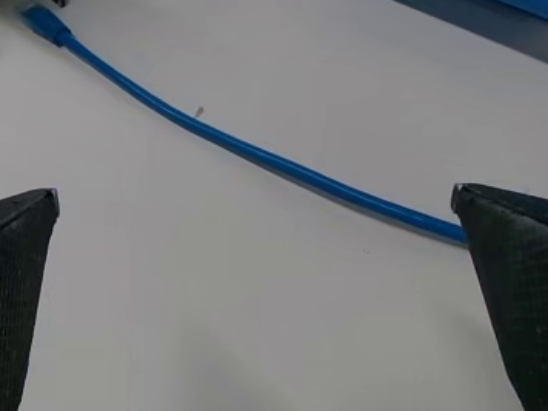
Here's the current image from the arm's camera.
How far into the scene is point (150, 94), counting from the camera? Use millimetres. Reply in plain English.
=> The distance from the camera to point (150, 94) is 235 millimetres.
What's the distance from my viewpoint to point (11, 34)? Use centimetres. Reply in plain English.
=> Looking through the camera, point (11, 34) is about 27 centimetres away.
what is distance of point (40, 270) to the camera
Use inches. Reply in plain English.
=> The camera sees point (40, 270) at a depth of 4 inches.
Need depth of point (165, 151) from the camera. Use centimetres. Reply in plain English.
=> The distance between the lens and point (165, 151) is 22 centimetres.
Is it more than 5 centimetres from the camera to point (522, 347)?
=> yes
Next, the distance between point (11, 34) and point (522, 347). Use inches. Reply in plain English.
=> Between point (11, 34) and point (522, 347), the distance is 10 inches.
